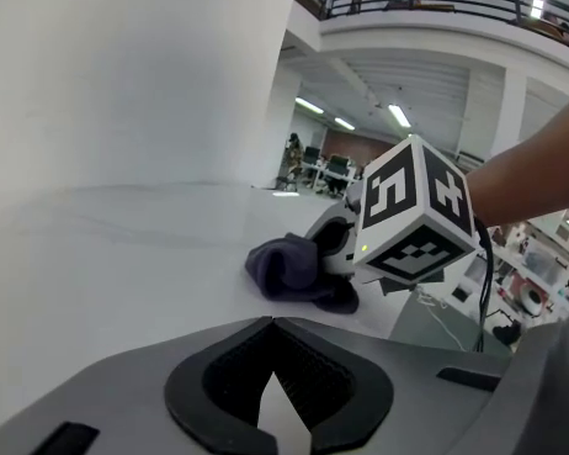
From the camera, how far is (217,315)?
0.539 ft

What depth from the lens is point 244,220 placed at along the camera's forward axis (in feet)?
1.162

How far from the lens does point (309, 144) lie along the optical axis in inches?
180.93

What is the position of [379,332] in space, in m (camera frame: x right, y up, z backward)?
(0.119, -0.129, -0.202)

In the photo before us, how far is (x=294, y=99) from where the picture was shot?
3564mm

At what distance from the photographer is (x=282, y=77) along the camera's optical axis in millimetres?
3126

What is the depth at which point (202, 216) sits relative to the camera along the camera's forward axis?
0.321 metres

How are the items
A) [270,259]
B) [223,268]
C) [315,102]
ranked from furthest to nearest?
1. [315,102]
2. [223,268]
3. [270,259]

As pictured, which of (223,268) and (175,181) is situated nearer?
(223,268)

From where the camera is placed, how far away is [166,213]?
0.960ft

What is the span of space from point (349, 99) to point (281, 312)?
4988 millimetres

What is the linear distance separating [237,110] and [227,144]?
0.329ft

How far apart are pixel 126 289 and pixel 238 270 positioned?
131 mm

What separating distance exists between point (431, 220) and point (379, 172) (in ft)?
0.219

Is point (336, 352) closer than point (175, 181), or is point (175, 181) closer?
point (336, 352)

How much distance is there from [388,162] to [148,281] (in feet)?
0.839

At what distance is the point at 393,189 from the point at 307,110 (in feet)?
16.605

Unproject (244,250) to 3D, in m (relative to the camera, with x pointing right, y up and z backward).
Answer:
(-0.059, -0.035, -0.269)

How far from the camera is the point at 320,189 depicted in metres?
4.684

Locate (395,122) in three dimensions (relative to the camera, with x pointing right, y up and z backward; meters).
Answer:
(2.886, 2.652, -4.063)

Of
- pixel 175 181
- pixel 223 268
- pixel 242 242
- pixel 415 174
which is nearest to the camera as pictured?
pixel 415 174

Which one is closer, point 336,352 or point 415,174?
point 336,352

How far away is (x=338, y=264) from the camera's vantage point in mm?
192
